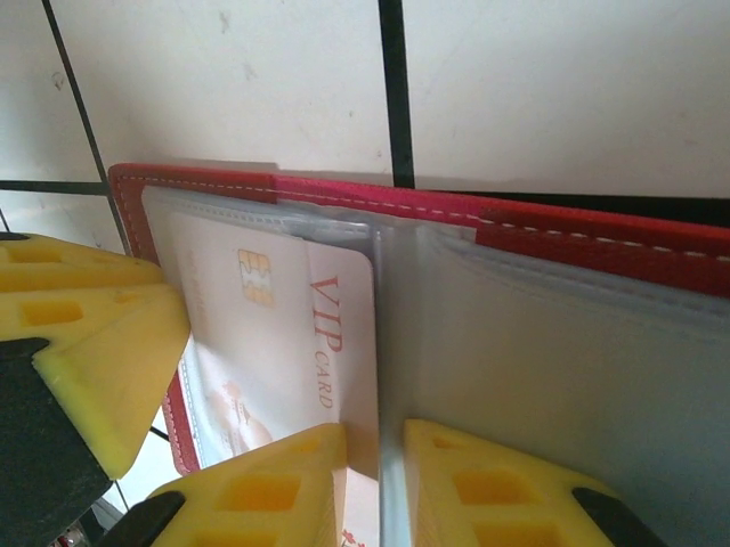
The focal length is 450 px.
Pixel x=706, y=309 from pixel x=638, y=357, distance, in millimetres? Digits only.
10

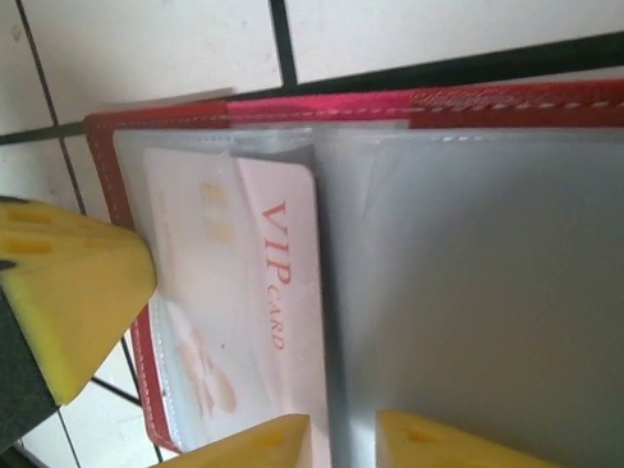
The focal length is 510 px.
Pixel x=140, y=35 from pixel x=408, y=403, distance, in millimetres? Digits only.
99

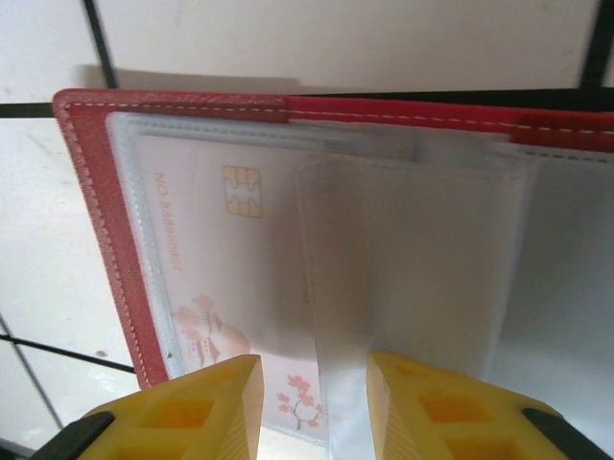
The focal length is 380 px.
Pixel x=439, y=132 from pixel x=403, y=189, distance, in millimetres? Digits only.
12

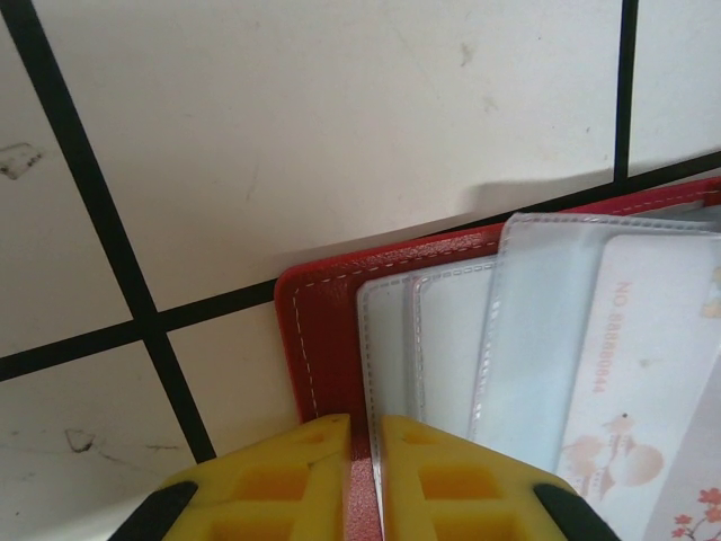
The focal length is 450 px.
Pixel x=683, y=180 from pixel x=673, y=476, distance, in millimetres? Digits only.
75

